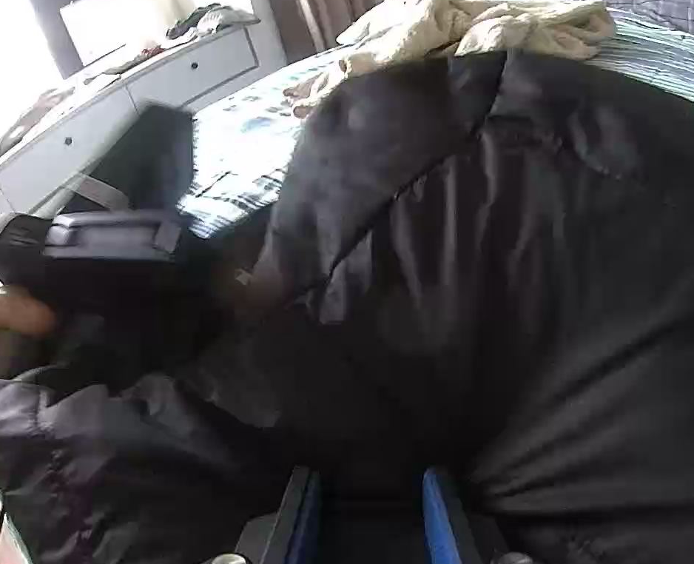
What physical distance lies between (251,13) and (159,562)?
2127 mm

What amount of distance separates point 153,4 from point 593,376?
8.123ft

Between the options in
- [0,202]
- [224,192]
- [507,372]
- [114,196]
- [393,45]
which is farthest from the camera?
[0,202]

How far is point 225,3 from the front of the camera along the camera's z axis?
70.41 inches

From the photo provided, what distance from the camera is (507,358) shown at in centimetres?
11.7

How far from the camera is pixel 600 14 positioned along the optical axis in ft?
2.242

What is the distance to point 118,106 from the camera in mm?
1493

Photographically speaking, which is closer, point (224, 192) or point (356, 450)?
point (356, 450)

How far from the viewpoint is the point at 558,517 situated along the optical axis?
93 millimetres

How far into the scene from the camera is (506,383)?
0.115 metres

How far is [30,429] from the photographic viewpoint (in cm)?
11.1

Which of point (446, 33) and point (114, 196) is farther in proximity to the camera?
point (446, 33)

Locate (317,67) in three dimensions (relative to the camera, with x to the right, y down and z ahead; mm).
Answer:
(-57, -390, 756)

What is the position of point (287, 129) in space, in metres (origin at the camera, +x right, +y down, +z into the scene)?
(-0.075, -0.193, 0.544)

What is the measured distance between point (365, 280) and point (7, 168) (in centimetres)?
172.6

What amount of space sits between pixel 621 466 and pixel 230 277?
14.4 cm

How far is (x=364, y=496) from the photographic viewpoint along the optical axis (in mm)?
112

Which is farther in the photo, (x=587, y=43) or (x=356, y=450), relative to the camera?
(x=587, y=43)

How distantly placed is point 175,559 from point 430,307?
3.88 inches

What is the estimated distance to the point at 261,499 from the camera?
0.110 meters

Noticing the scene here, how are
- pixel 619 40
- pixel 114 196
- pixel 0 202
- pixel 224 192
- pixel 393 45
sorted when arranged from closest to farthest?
pixel 114 196 → pixel 224 192 → pixel 393 45 → pixel 619 40 → pixel 0 202

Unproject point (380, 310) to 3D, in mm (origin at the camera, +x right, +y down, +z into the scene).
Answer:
(10, 8, 131)

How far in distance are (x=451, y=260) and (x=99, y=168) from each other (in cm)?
16.3
